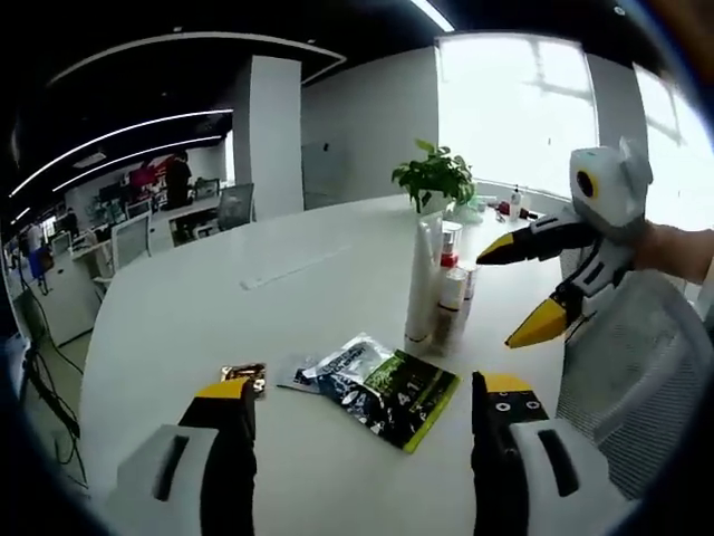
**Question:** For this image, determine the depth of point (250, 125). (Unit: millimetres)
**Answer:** 2232 millimetres

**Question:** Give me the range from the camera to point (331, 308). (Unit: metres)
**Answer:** 0.407 metres

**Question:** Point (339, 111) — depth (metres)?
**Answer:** 2.895 metres

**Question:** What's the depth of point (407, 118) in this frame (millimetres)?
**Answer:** 2347 millimetres

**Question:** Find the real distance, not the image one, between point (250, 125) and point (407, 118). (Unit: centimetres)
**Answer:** 188.4 centimetres

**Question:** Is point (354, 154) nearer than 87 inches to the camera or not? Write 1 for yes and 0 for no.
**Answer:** 0

